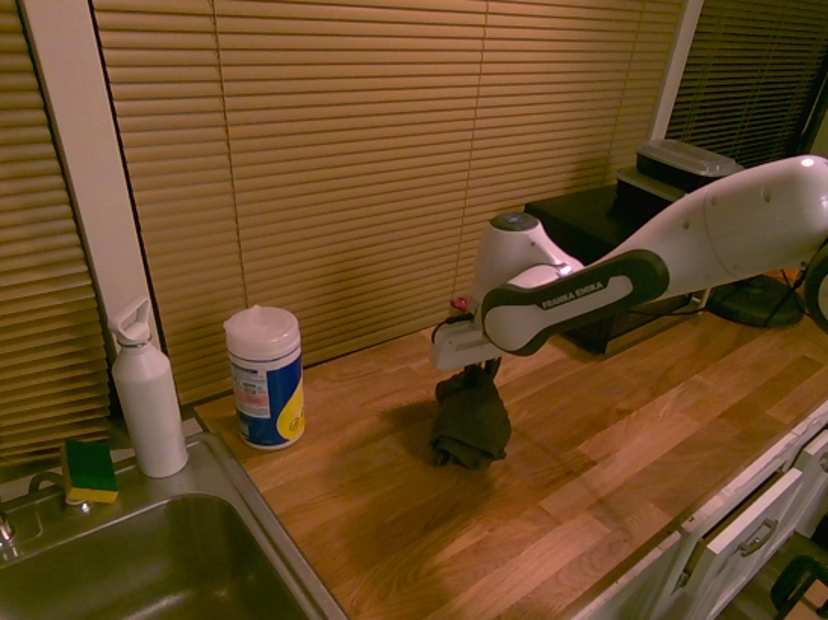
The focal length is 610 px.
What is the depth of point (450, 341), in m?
0.928
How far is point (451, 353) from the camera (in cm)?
94.7
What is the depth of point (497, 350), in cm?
99.0
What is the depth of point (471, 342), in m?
0.954
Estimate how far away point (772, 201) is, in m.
0.579
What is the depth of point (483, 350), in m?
0.975
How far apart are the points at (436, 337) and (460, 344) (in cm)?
4.1
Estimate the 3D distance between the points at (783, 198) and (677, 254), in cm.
10.9
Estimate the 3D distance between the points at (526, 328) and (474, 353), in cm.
21.6
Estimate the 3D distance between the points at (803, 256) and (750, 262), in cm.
4.7
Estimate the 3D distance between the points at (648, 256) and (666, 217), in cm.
5.2
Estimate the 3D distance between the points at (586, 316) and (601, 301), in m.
0.027
